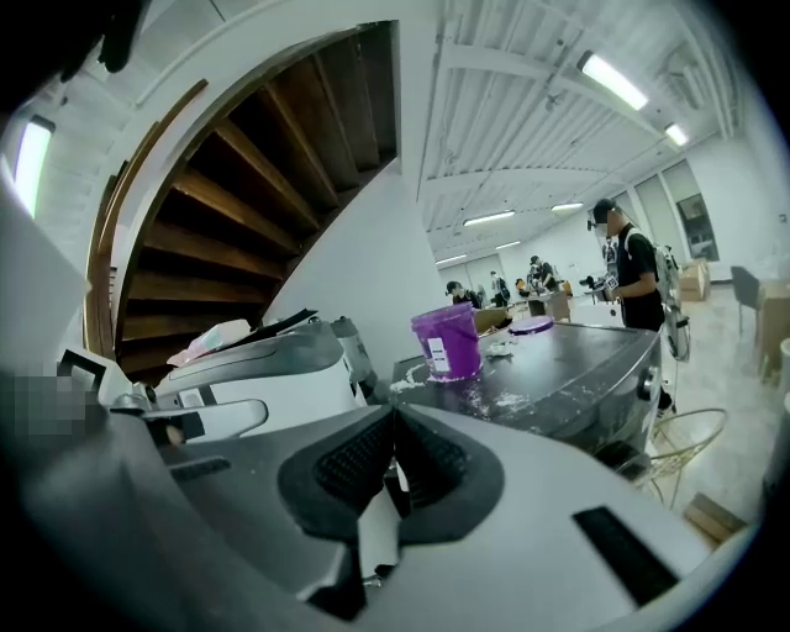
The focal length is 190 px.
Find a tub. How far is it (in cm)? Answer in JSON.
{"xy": [446, 343], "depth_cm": 40.0}
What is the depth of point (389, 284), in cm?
159.6
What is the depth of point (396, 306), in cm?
160.6
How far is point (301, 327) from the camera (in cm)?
49.8
